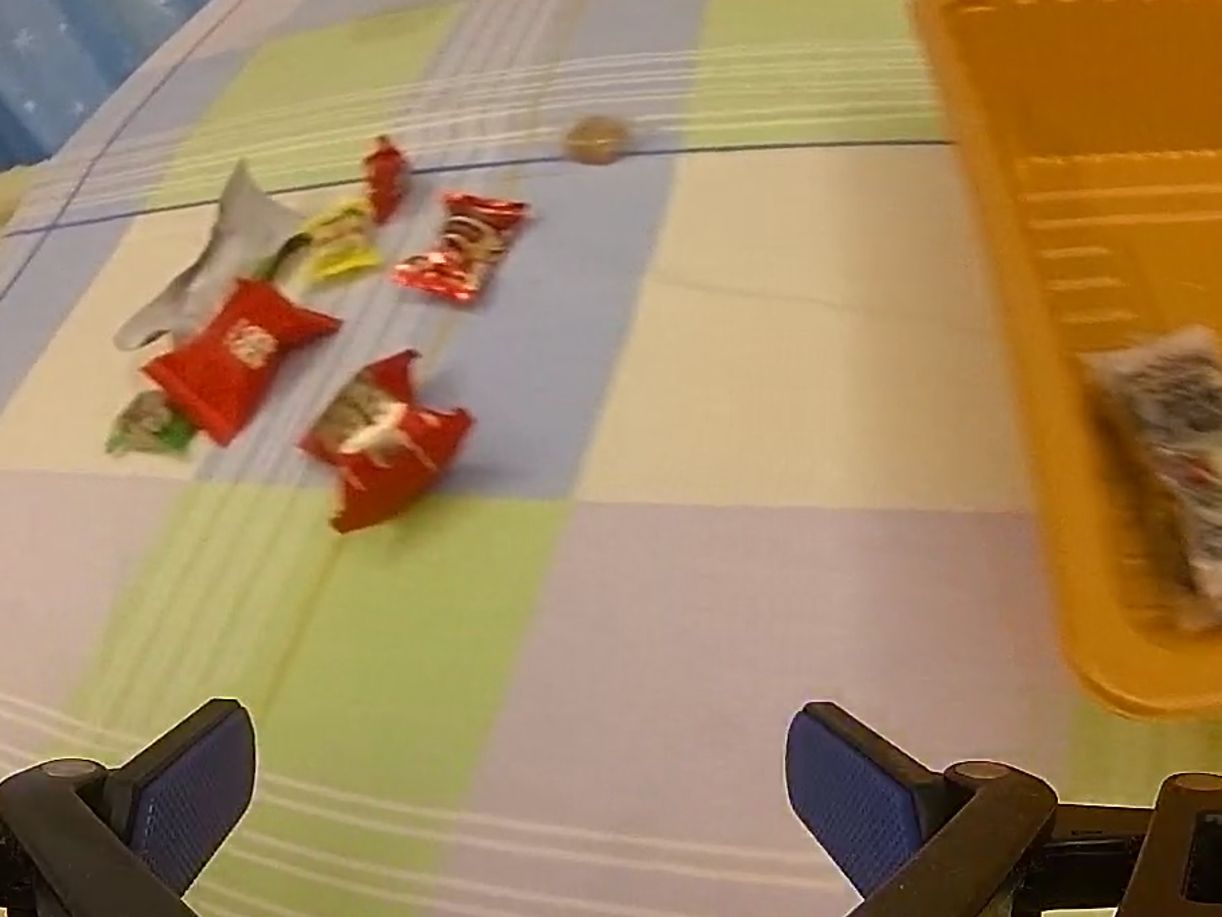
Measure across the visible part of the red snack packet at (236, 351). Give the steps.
Actual size ≈ 6.0 cm
Edges: (180, 411), (287, 298)
Size in pixels = √((287 - 180)² + (411 - 298)²) = 156 px
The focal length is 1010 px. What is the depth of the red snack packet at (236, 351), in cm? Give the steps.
Distance = focal length · actual size / size in pixels = 1010 · 6.0 / 156 = 38.8 cm
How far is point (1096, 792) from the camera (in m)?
0.196
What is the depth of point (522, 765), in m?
0.250
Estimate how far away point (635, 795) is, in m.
0.236
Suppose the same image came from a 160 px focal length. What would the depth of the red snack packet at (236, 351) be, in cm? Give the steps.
Distance = focal length · actual size / size in pixels = 160 · 6.0 / 156 = 6.2 cm
